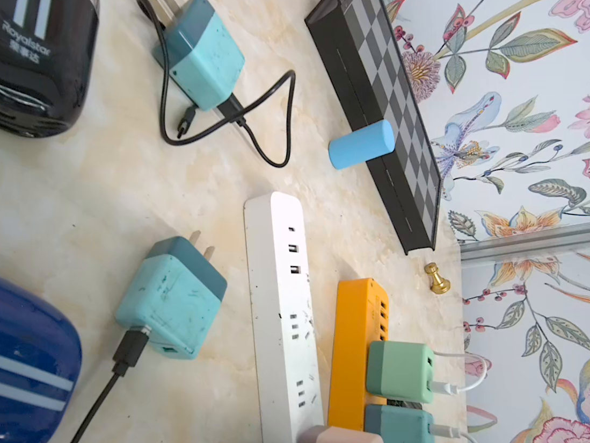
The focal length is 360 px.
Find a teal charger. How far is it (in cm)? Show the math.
Position in the image: (176, 288)
Opposite edges: (134, 277), (215, 317)
Span in the image = √((215 − 134)² + (317 − 277)²) = 90 px
True span ≈ 4.4 cm
Distance = focal length × true span ÷ span in the image = 360 × 4.4 ÷ 90 = 17.6 cm
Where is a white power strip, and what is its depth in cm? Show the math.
Position in the image: (273, 215)
Opposite edges: (256, 367), (316, 362)
Span in the image = √((316 − 256)² + (367 − 362)²) = 60 px
True span ≈ 4.3 cm
Distance = focal length × true span ÷ span in the image = 360 × 4.3 ÷ 60 = 25.8 cm
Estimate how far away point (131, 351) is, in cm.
15.9
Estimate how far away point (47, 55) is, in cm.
13.3
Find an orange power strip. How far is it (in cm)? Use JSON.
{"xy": [363, 322], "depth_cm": 31.9}
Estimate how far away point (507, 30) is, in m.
0.488
